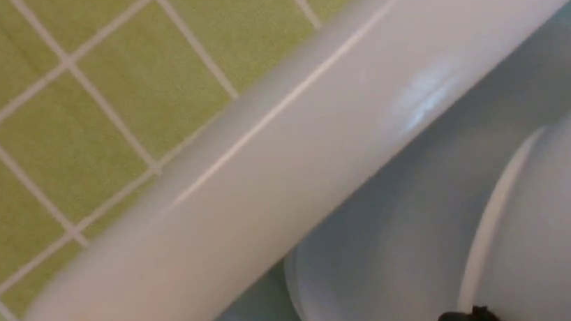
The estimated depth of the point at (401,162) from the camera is 22 centimeters.
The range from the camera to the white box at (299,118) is 9 centimeters.
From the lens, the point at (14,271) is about 23 centimeters away.
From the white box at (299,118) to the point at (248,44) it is 14 centimeters.
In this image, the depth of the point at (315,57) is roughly 9 centimeters.
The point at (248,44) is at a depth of 23 centimeters.
